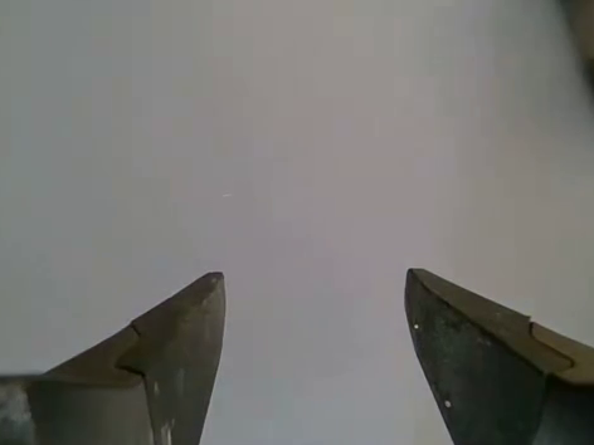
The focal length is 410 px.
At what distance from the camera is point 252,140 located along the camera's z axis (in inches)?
9.71

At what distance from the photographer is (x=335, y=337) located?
8.92 inches

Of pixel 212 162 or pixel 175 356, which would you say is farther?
pixel 212 162

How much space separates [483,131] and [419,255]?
0.09 m

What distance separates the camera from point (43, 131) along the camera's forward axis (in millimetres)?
234

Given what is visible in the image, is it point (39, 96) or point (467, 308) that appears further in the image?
point (39, 96)

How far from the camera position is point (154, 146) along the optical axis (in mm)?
239

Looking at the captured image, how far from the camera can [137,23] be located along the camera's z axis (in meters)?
0.26

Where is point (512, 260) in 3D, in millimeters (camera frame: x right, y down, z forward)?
(128, 23, 248)

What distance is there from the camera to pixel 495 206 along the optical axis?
0.837 feet

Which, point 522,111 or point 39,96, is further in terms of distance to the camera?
point 522,111

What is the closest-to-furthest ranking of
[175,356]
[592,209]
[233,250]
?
[175,356]
[233,250]
[592,209]

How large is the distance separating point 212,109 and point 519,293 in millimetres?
213

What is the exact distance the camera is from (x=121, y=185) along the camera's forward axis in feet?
0.76

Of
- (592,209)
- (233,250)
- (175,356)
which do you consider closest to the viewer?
(175,356)

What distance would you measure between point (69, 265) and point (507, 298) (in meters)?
0.25

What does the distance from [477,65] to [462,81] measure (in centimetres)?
1.7

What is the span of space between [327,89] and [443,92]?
0.08 m

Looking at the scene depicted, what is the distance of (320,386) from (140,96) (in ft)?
0.66

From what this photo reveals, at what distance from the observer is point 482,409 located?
74mm

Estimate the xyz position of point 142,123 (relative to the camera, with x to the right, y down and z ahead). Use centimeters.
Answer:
(-9.4, -6.0, 24.1)

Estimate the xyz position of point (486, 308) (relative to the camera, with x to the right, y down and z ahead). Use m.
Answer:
(0.036, 0.017, 0.080)

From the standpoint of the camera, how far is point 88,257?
0.723ft
